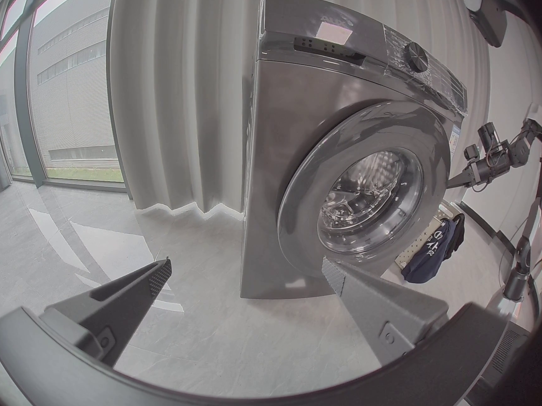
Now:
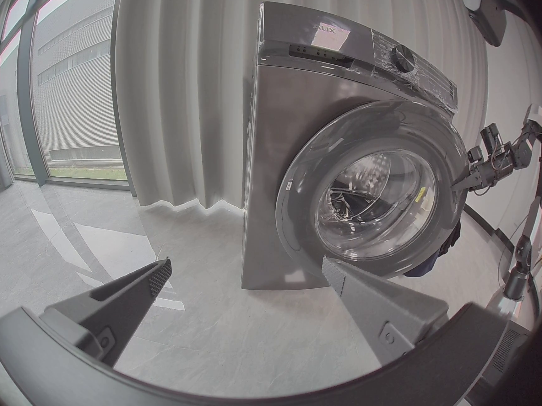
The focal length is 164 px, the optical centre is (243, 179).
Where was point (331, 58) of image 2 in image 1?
[340, 54]
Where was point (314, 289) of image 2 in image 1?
[316, 297]
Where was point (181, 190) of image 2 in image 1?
[178, 193]
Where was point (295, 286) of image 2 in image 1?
[295, 293]
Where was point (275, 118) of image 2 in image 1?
[277, 119]
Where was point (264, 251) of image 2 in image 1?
[264, 261]
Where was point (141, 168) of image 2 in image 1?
[138, 170]
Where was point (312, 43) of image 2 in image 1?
[319, 36]
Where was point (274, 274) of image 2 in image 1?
[274, 281]
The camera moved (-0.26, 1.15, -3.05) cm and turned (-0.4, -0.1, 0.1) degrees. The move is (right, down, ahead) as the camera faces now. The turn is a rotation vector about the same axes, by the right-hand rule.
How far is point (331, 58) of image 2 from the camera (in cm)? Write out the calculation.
Same point in image 1: (340, 54)
Lens distortion: too large to triangulate
Depth ≈ 22.5 cm
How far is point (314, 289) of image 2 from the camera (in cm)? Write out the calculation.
Same point in image 1: (316, 297)
Lens distortion: too large to triangulate
Depth ≈ 57.0 cm
